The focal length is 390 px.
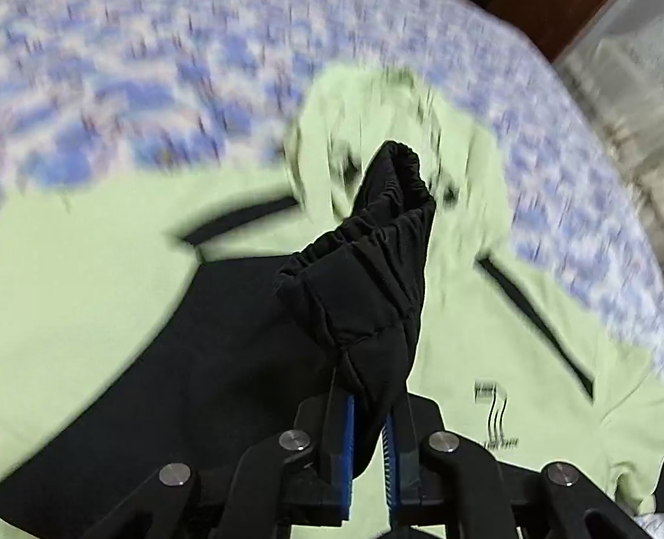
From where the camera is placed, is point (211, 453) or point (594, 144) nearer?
point (211, 453)

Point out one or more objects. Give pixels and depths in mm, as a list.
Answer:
- black sleeve cuff [376, 270]: 96 mm

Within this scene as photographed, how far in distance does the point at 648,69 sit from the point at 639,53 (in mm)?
135

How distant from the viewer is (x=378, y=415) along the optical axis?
0.300ft

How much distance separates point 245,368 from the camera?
0.23 meters

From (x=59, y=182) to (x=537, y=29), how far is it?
3012 mm

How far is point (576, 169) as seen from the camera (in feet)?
2.02

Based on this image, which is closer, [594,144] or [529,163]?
[529,163]

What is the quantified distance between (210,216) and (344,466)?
0.785ft

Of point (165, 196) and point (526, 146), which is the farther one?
point (526, 146)

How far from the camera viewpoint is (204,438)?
0.20 meters

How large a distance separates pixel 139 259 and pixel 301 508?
0.22 m

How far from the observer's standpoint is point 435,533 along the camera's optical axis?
0.22 metres

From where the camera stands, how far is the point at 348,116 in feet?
1.28

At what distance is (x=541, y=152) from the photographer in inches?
23.07

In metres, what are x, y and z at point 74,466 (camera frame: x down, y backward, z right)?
(0.107, -0.157, -0.145)

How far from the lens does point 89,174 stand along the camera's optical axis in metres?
0.27

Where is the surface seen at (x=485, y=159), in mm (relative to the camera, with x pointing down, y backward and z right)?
(-130, -412, 178)
